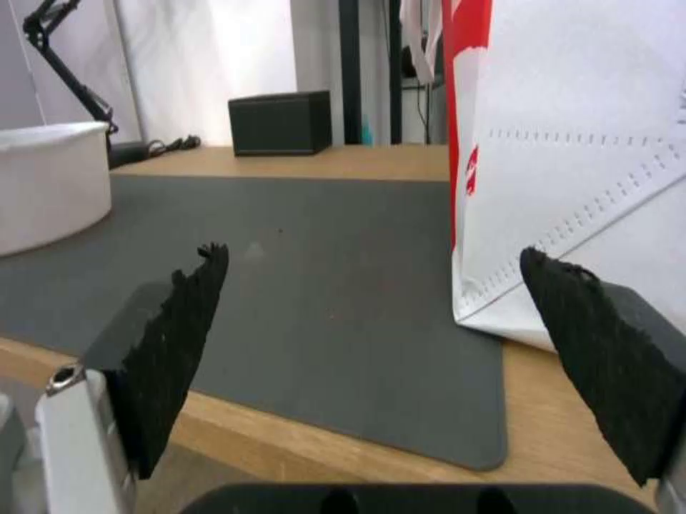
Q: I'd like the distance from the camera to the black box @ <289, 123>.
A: about 29.3 in
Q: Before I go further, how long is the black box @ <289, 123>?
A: about 9.0 in
